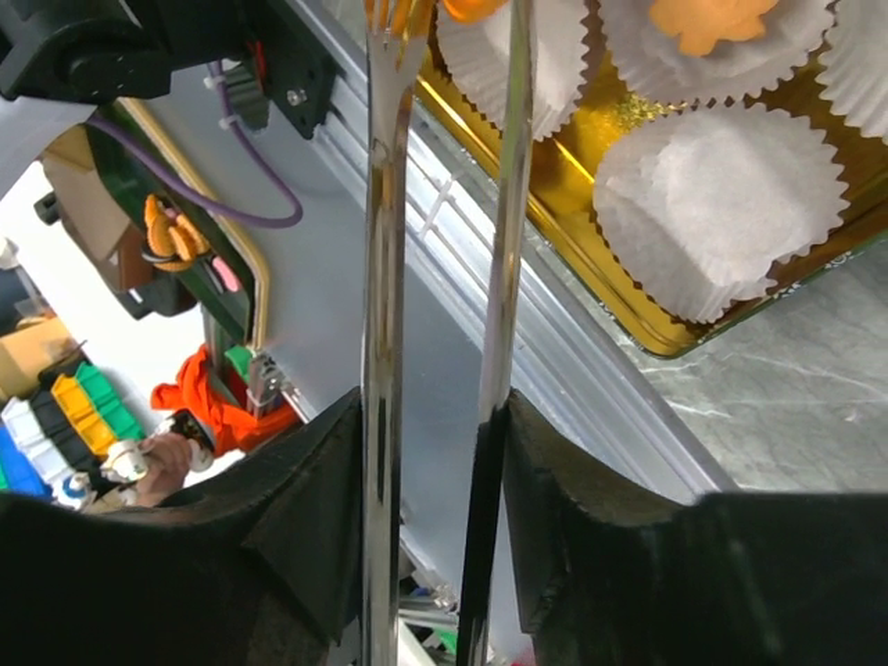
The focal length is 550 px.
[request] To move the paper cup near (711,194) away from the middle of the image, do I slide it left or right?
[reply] right
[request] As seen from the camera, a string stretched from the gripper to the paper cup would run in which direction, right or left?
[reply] right
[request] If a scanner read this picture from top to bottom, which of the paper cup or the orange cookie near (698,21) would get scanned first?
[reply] the orange cookie
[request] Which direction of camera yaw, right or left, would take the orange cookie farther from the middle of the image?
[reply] left
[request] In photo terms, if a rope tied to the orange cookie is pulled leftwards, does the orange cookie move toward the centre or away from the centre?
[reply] toward the centre
